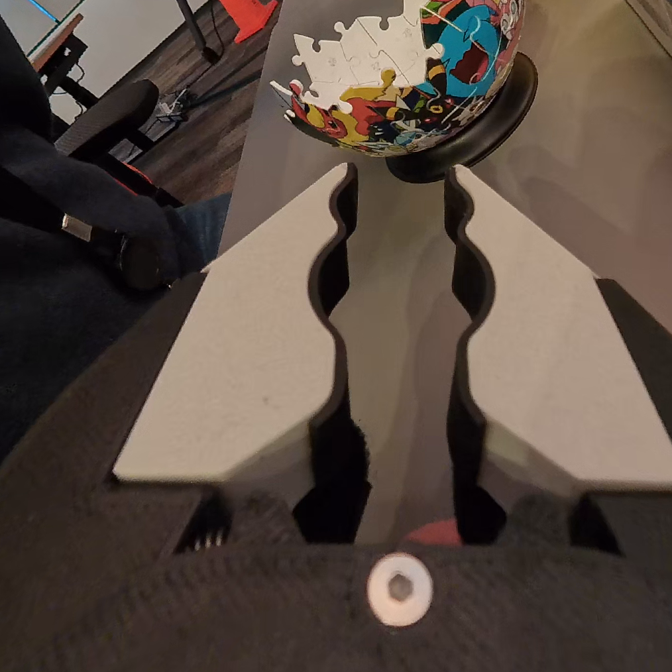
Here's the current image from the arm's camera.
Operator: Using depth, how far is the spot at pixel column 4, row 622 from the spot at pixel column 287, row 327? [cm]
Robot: 4.4 centimetres
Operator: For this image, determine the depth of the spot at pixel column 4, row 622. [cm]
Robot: 6.1 centimetres
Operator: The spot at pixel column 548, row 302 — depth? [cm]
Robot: 8.6 centimetres
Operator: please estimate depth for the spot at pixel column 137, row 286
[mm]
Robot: 334 millimetres
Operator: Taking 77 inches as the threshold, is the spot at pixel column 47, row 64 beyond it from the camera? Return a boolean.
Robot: True
